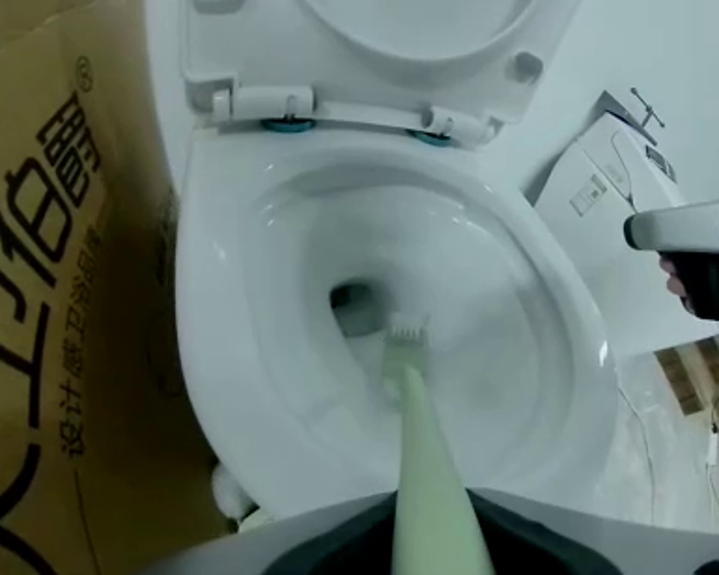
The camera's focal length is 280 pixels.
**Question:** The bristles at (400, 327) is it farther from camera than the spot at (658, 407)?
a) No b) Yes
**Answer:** a

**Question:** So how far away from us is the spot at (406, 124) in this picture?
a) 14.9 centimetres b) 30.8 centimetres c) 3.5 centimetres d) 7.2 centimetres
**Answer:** b

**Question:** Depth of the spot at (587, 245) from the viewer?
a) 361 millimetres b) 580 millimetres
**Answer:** b

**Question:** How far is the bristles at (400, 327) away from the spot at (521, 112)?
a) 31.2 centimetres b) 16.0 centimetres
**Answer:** a

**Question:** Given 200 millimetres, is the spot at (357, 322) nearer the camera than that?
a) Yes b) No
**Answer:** b

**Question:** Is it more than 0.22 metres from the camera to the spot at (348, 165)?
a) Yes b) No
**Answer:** a

